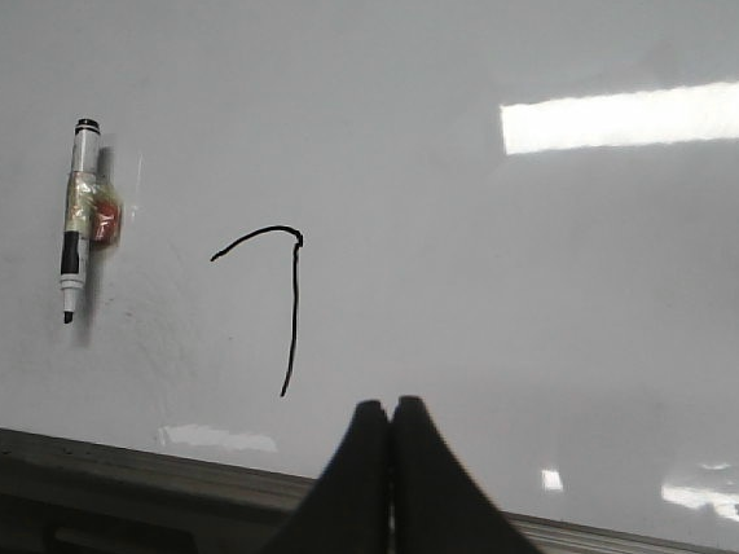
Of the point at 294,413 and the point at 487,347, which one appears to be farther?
the point at 294,413

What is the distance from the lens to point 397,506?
0.09m

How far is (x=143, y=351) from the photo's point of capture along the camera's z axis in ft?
1.30

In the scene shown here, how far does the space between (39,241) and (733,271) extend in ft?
1.42

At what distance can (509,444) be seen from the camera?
0.30 metres

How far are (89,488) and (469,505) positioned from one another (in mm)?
387

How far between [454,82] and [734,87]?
142 mm

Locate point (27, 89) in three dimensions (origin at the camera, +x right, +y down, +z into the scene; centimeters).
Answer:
(-26.4, -14.5, 50.3)

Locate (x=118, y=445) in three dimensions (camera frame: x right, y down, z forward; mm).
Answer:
(-150, 101, 386)

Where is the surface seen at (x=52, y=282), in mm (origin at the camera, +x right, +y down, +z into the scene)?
(-215, 4, 441)

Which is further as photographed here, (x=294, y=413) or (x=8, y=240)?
(x=8, y=240)

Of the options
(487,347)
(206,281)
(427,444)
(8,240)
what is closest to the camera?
(427,444)

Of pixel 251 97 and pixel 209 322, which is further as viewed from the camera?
pixel 251 97

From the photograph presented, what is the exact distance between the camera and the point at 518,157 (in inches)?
13.25

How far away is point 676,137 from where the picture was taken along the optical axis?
30.8 centimetres

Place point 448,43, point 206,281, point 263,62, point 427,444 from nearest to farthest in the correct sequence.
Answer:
point 427,444 → point 448,43 → point 206,281 → point 263,62

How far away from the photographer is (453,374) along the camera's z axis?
32.2 cm

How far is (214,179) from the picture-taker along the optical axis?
1.353 feet

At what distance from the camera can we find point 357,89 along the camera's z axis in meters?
0.39

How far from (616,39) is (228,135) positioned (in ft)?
0.79

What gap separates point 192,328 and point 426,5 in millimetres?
240

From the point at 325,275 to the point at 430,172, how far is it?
0.273 ft

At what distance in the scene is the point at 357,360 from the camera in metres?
0.34
